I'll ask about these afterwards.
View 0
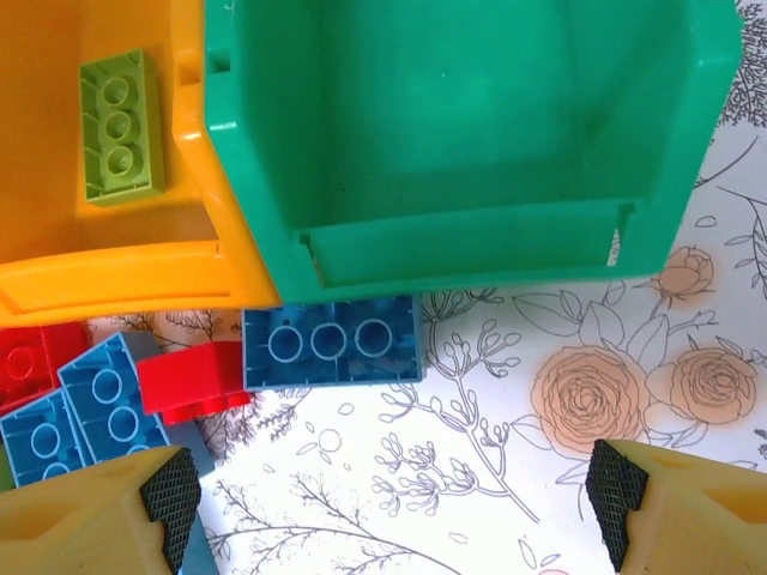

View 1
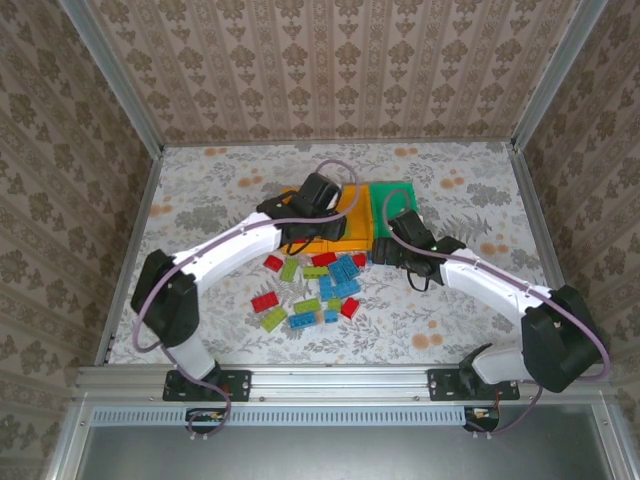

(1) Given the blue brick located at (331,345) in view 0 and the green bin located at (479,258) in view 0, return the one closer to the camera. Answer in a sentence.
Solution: Of the blue brick located at (331,345) in view 0 and the green bin located at (479,258) in view 0, the camera is closer to the green bin.
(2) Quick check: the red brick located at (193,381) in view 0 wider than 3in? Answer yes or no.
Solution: No
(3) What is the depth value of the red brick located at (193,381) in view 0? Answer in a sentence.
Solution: The camera sees the red brick located at (193,381) in view 0 at a depth of 6.3in.
